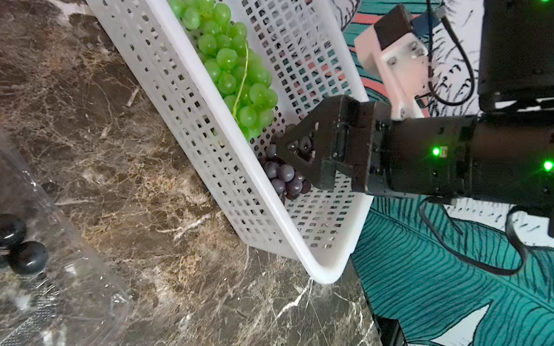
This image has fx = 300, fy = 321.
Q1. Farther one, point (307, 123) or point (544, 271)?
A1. I'd go with point (544, 271).

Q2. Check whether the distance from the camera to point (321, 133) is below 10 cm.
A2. No

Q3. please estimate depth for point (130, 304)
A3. Roughly 22.3 cm.

